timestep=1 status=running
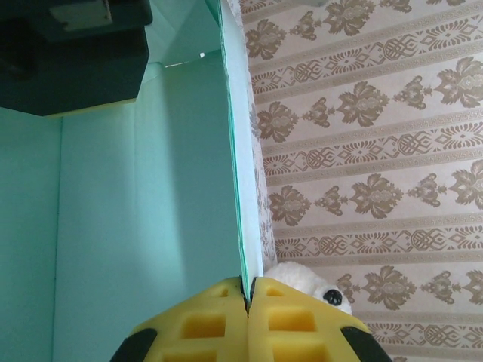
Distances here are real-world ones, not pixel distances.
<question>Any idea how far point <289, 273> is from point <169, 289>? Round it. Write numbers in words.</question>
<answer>Twenty-one centimetres.</answer>
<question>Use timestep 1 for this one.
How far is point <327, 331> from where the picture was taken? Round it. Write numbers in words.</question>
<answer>Six centimetres.</answer>
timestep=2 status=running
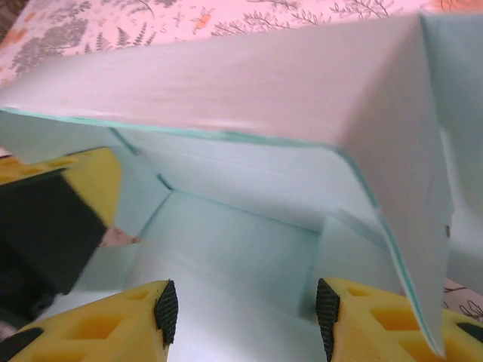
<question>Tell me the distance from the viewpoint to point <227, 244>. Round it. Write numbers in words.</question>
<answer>Seventeen centimetres.</answer>
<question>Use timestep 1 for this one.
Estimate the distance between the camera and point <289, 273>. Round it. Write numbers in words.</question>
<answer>Thirty-five centimetres.</answer>
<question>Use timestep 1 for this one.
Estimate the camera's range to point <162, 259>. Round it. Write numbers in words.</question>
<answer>Seventeen centimetres.</answer>
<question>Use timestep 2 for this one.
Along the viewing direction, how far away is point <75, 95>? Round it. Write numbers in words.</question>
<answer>Eight centimetres.</answer>
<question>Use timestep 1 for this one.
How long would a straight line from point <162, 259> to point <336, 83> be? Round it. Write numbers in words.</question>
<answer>Forty centimetres.</answer>
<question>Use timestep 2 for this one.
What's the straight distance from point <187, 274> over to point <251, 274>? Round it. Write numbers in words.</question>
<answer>Four centimetres.</answer>
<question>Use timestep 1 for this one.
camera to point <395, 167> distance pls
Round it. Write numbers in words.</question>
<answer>Forty-four centimetres.</answer>
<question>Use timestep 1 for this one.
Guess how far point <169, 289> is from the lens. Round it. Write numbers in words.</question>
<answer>Sixteen centimetres.</answer>
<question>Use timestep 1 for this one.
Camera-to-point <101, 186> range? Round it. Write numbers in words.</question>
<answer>Eighteen centimetres.</answer>
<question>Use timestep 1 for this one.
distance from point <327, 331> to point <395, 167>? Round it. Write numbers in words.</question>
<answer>Forty-three centimetres.</answer>
